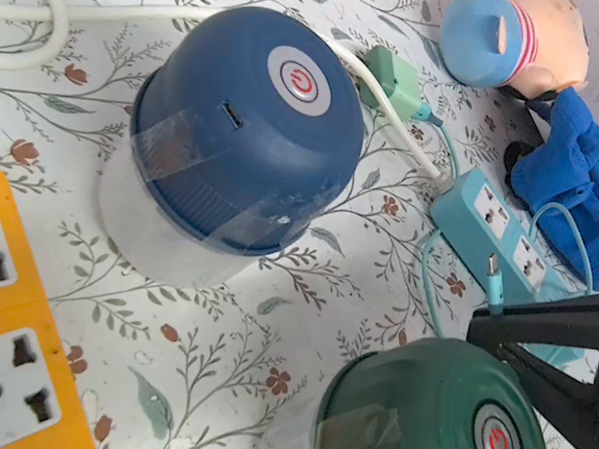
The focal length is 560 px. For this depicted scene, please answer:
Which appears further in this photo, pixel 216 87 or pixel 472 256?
pixel 472 256

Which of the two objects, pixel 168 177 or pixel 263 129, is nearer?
pixel 263 129

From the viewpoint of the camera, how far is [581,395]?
0.226 meters

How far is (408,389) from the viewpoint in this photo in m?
0.203

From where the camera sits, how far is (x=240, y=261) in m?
0.248

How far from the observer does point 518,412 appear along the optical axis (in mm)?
210

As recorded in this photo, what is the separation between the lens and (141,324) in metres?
0.262

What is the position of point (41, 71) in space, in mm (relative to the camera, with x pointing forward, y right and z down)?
(285, -125, -70)

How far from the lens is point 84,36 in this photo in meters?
0.307

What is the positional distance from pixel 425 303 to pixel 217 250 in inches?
7.43

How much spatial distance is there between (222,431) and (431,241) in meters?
0.208

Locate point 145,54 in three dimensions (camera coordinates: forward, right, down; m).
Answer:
(0.324, -0.086, -0.090)

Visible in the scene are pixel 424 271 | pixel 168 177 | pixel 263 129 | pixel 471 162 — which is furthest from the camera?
pixel 471 162

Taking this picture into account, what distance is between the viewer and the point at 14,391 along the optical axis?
7.69 inches

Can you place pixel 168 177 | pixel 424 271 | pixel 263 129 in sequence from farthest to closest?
pixel 424 271, pixel 168 177, pixel 263 129

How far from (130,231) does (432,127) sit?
0.981ft

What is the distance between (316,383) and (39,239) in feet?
0.491

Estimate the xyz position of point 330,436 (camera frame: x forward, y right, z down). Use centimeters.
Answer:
(21.7, 1.2, 7.8)

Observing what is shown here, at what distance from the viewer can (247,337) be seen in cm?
28.9

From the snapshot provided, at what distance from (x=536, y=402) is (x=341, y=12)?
0.331m

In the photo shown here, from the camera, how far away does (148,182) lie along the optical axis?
0.727 ft

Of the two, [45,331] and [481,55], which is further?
[481,55]

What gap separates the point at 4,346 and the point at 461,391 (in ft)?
0.525
